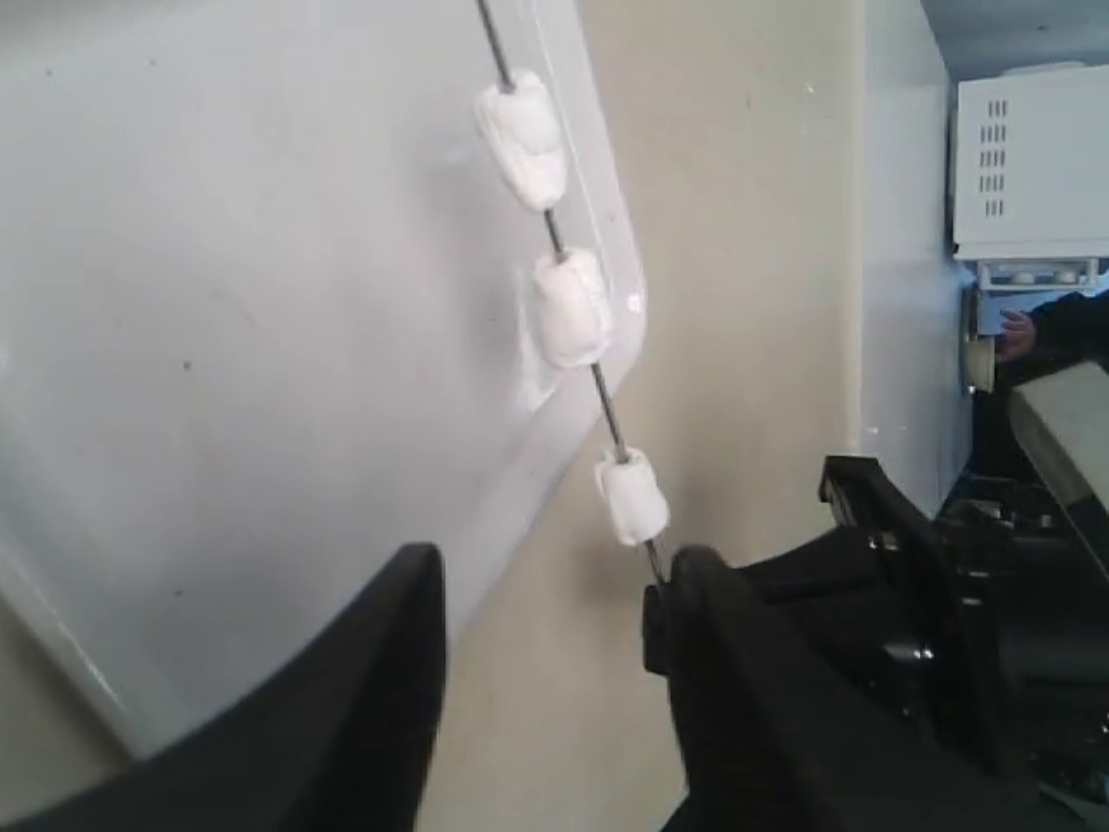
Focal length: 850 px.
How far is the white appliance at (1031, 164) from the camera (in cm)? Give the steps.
Actual size: about 38.1 cm
Endpoints: (1031, 71), (1031, 290)
Apparent size = 290 - 71 = 219 px
Distance = focal length * actual size / apparent size = 850 * 38.1 / 219 = 147.9 cm
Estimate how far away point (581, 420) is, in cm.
32.9
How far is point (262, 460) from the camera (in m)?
0.193
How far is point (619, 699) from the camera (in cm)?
36.1
